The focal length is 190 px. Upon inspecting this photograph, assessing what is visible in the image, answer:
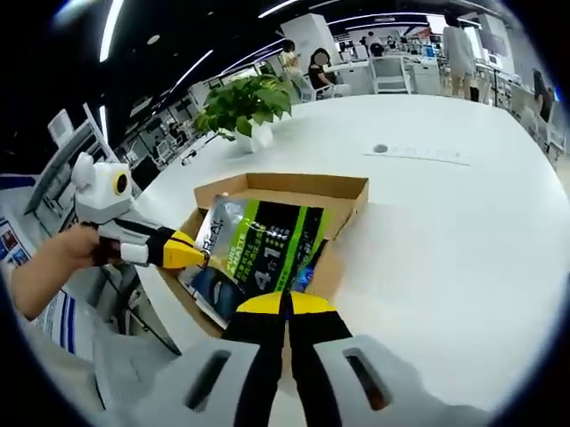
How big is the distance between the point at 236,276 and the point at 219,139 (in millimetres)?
1188

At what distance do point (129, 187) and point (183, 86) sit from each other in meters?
6.962

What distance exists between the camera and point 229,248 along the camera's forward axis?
177 millimetres

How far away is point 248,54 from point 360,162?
6.611 metres

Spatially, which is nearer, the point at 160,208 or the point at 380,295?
the point at 380,295

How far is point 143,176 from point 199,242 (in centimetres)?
263.3

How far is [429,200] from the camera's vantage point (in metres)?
0.261

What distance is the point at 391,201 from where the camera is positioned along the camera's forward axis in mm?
297

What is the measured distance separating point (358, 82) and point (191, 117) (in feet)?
18.056

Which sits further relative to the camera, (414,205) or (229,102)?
(229,102)

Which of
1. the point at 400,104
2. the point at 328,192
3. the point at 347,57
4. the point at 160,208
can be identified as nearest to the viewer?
the point at 328,192

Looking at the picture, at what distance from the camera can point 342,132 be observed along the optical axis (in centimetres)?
54.3

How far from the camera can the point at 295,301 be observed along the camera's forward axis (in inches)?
3.78

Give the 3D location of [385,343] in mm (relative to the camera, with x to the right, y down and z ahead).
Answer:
(117, 158, 156)

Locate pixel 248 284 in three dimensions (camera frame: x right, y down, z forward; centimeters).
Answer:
(-3.4, 6.7, 15.8)

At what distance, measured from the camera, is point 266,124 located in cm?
66.9

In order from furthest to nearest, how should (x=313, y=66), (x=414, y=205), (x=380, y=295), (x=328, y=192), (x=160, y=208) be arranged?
(x=313, y=66) > (x=160, y=208) > (x=328, y=192) > (x=414, y=205) > (x=380, y=295)

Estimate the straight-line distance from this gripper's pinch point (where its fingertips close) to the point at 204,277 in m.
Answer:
0.122

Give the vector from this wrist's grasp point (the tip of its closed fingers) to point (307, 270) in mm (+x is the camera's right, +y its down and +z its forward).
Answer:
(9, 3, 44)

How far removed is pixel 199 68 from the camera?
4409 mm

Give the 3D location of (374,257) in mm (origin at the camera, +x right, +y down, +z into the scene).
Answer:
(127, 68, 243)

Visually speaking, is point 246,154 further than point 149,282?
Yes

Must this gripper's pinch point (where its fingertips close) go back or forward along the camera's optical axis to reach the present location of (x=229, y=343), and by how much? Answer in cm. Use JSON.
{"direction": "back", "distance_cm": 7.3}

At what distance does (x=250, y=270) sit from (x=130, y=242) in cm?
13.0

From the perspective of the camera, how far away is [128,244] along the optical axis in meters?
0.138

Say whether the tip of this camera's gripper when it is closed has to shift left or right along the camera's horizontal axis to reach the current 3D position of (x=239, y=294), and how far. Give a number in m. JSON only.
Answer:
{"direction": "left", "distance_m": 0.056}

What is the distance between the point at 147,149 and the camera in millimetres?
4634
